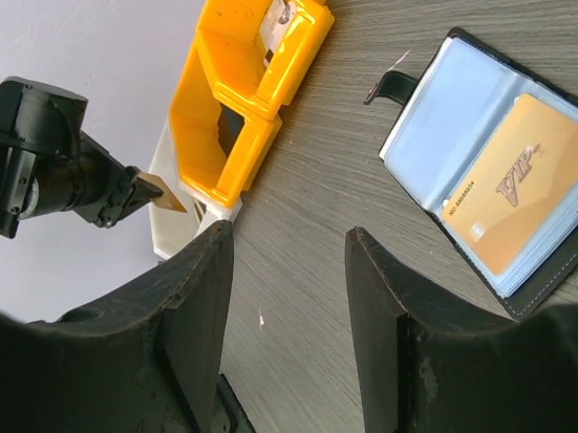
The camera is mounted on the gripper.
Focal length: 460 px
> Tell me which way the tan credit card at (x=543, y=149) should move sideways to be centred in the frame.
left
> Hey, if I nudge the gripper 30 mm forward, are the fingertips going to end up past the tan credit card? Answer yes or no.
no
